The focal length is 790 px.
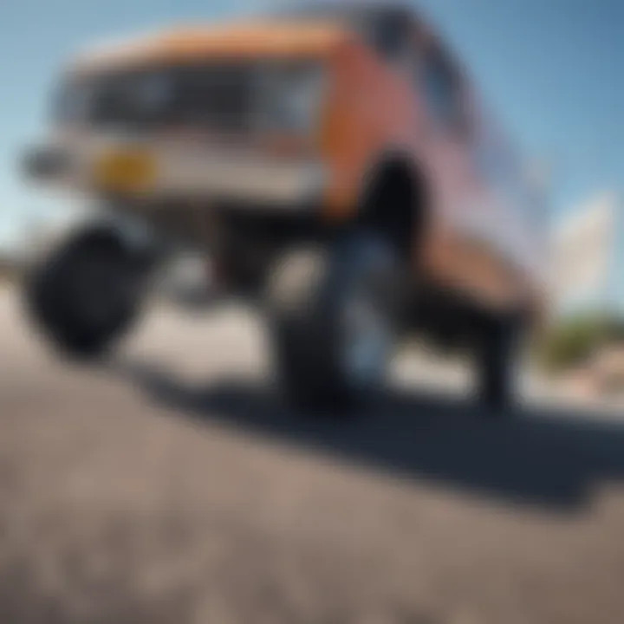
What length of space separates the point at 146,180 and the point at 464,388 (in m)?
4.75

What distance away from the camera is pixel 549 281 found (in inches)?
293

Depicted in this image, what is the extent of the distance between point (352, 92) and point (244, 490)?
1968mm

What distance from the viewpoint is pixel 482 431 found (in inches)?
168

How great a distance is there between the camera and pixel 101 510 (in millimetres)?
2021

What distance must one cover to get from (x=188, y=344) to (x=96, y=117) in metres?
2.93

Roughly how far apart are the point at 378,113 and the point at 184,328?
4591 mm

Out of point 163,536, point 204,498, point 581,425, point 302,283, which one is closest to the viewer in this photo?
point 163,536

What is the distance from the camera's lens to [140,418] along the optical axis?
3.27m

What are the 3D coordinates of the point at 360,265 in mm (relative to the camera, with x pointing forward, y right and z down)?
(3729, 230, -218)

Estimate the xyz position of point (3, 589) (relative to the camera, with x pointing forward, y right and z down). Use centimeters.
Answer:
(148, -58, 52)

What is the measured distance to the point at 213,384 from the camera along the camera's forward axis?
4602mm

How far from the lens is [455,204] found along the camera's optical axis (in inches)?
180

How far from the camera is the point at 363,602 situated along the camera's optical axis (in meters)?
1.63

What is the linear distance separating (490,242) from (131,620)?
14.2 ft

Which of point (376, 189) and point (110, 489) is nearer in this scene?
point (110, 489)

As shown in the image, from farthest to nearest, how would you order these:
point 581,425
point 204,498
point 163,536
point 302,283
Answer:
point 581,425 > point 302,283 > point 204,498 > point 163,536

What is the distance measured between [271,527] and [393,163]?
2357 millimetres

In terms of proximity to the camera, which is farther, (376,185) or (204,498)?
(376,185)

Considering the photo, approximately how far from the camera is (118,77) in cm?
409

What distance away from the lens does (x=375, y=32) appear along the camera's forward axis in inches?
160

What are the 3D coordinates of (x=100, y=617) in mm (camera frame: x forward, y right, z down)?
(1423, -379, 548)

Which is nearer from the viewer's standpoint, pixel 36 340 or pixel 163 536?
pixel 163 536
